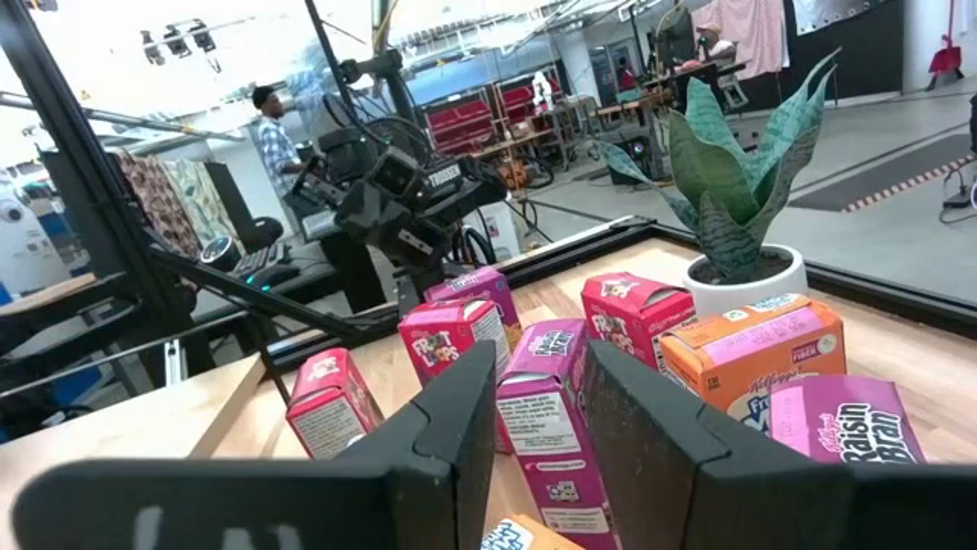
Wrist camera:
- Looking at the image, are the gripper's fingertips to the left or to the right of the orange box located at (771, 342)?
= left
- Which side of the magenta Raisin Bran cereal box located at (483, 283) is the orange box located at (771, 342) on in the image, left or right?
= right
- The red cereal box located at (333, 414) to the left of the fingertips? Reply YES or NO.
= YES
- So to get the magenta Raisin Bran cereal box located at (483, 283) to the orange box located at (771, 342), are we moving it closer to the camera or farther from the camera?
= closer
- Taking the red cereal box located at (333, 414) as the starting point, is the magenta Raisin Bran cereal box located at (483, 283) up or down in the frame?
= up
